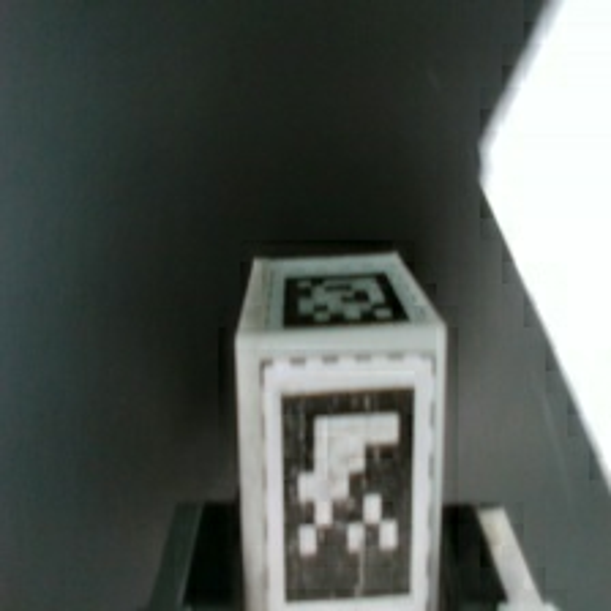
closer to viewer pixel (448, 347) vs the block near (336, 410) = The block near (336, 410).
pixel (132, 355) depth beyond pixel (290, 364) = 3.3 cm.
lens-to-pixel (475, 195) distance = 9.8 cm.
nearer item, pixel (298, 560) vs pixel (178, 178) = Pixel (298, 560).
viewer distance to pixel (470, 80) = 9.4 cm.
